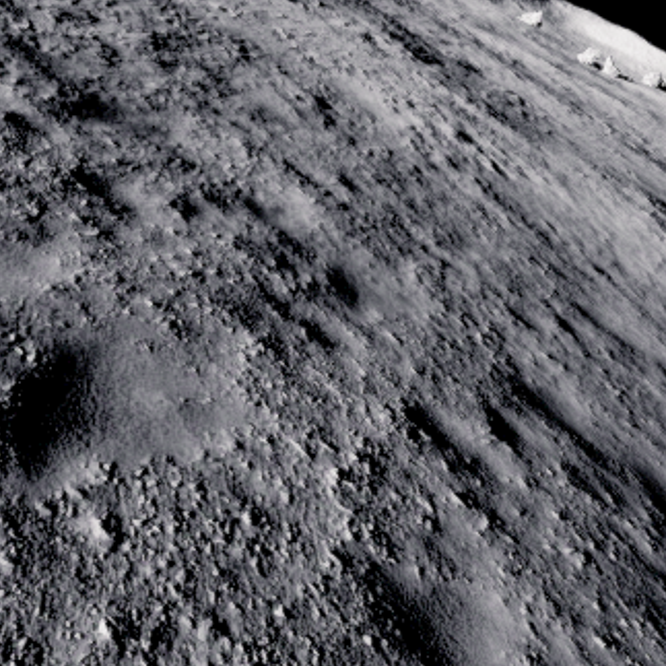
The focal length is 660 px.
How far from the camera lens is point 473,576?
14.1ft

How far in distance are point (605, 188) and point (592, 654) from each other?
66.5ft

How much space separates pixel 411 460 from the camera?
16.8 ft

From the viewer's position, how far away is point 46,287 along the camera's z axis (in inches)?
193

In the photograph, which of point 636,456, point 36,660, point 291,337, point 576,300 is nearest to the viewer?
point 36,660

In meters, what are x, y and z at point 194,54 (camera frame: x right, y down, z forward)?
(-2.73, -5.50, 13.28)

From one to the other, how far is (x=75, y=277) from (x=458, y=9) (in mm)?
82584

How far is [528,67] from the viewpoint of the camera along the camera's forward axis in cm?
5207

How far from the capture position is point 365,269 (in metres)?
8.29

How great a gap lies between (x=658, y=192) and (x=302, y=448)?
2666 cm

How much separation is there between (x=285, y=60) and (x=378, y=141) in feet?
13.6

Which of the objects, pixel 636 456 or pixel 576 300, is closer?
pixel 636 456

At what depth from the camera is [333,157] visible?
1169 cm

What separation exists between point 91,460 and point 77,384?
0.67 m

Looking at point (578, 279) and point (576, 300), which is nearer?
point (576, 300)

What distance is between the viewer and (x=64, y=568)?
10.1 feet

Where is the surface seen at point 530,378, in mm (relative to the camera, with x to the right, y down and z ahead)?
(2347, 542, 7769)

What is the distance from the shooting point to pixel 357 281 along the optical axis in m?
7.81

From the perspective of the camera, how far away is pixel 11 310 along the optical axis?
4.50m

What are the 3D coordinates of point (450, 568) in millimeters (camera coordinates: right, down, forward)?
(773, 1544, 4275)

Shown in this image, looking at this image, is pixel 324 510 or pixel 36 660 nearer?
pixel 36 660

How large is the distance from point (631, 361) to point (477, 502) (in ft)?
19.4

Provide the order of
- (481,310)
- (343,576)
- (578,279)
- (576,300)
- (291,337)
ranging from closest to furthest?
(343,576) < (291,337) < (481,310) < (576,300) < (578,279)
